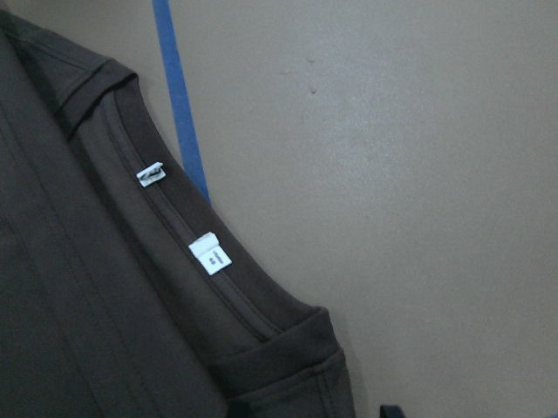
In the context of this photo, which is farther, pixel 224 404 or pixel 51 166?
pixel 51 166

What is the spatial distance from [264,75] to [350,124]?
58 mm

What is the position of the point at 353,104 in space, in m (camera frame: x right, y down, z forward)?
(0.041, -0.058, 0.223)

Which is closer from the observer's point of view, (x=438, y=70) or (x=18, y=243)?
(x=18, y=243)

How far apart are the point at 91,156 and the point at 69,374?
4.34 inches

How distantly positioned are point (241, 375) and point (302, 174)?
0.331ft

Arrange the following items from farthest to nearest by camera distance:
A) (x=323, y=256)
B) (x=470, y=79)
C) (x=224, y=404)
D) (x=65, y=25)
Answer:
1. (x=65, y=25)
2. (x=470, y=79)
3. (x=323, y=256)
4. (x=224, y=404)

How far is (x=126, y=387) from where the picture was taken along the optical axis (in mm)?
170

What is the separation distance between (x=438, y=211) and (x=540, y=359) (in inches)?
3.03

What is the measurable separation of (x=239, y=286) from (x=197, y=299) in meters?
0.02

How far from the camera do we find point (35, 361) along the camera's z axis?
0.18 meters

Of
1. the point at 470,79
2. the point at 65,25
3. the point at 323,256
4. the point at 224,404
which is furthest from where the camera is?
the point at 65,25

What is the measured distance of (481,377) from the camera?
172mm

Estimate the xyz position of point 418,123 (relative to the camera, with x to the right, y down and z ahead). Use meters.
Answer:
(0.075, -0.046, 0.217)

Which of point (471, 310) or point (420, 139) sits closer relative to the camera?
point (471, 310)

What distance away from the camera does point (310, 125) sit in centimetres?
22.0

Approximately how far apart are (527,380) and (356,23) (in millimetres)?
207

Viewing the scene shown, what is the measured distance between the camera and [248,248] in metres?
0.20

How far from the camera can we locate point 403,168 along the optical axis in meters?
0.21

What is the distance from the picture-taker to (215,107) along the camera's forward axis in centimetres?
22.7

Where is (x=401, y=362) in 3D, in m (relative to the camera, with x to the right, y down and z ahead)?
(0.053, 0.068, 0.176)

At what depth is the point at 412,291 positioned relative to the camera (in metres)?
0.19

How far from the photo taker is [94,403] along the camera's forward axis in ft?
0.56
